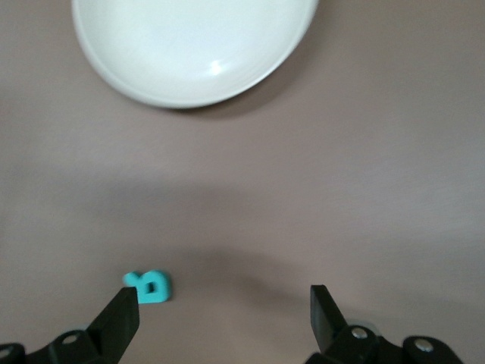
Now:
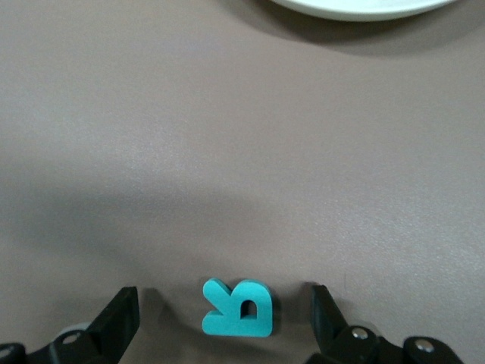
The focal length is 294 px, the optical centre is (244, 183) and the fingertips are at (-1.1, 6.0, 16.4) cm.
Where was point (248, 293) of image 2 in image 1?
[150, 277]
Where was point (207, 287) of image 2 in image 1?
[125, 277]
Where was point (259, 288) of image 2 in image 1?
[157, 274]
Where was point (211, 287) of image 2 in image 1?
[128, 277]
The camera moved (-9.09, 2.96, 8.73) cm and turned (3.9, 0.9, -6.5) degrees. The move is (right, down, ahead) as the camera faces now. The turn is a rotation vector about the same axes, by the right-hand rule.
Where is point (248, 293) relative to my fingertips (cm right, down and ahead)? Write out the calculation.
Match in image 1: (150, 277)
Lens distortion: small
With the camera's turn undone = (150, 277) rotated by (-3.9, -0.9, 6.5) degrees = (131, 288)
Shift in x = 131 - 248 = -117 px
Pixels from centre = 131 - 244 = -113 px
Depth = (focal length × move right - pixels from centre × move ahead) / shift = (294 × (-9.09) - (-113) × 8.73) / (-117) = (-2672.46 - (-986.49)) / (-117) = -1685.97 / (-117) = 14.4 cm
Right of the camera = (x - centre x) × depth / focal length = (248 - 244) × 14.4 / 294 = 0.2 cm
Down from the camera = (y - centre y) × depth / focal length = (293 - 183) × 14.4 / 294 = 5.4 cm
From the fingertips = (right, down, depth) - fingertips = (0.2, 5.4, 14.4) - (-1.1, 6.0, 16.4) = (1.3, -0.6, -2.0) cm
If I closed now, would that point be between the fingertips? yes
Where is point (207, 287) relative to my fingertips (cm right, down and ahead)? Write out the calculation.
Match in image 1: (125, 277)
Lens distortion: small
With the camera's turn undone = (125, 277) rotated by (-3.9, -0.9, 6.5) degrees = (105, 285)
Shift in x = 105 - 207 = -102 px
Pixels from centre = 105 - 244 = -139 px
Depth = (focal length × move right - pixels from centre × move ahead) / shift = (294 × (-9.09) - (-139) × 8.73) / (-102) = (-2672.46 - (-1213.47)) / (-102) = -1458.99 / (-102) = 14.3 cm
Right of the camera = (x - centre x) × depth / focal length = (207 - 244) × 14.3 / 294 = -1.8 cm
Down from the camera = (y - centre y) × depth / focal length = (287 - 183) × 14.3 / 294 = 5.1 cm
From the fingertips = (right, down, depth) - fingertips = (-1.8, 5.1, 14.3) - (-1.1, 6.0, 16.4) = (-0.7, -0.9, -2.1) cm
If I closed now, would that point be between the fingertips? maybe
